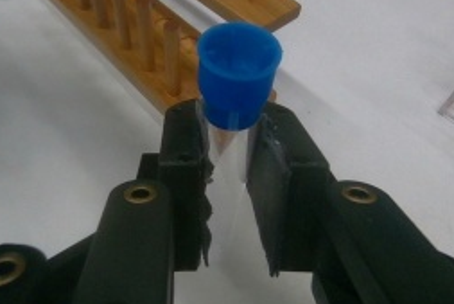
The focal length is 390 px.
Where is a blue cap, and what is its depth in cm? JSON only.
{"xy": [239, 76], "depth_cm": 6.2}
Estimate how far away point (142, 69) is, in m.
0.281
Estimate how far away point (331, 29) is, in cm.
33.8
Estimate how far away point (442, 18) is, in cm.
35.2
